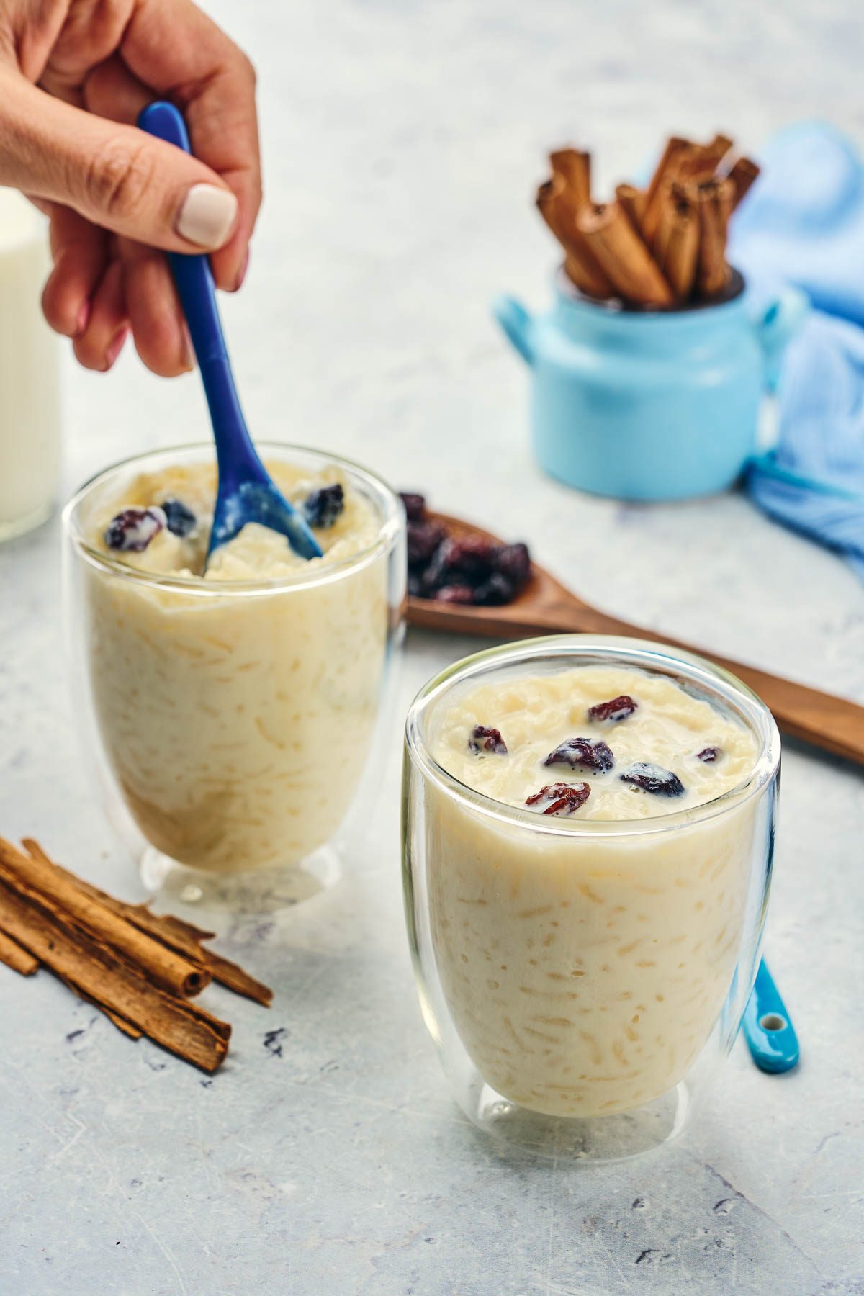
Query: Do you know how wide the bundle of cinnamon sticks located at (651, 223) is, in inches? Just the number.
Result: 2.5
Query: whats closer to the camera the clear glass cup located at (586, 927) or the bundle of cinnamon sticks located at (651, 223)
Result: clear glass cup
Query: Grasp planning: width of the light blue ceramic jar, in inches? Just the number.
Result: 3.1
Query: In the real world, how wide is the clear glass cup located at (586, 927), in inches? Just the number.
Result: 2.8
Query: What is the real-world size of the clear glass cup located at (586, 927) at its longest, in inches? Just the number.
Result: 4.1
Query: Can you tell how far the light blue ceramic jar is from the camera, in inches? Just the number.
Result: 29.1
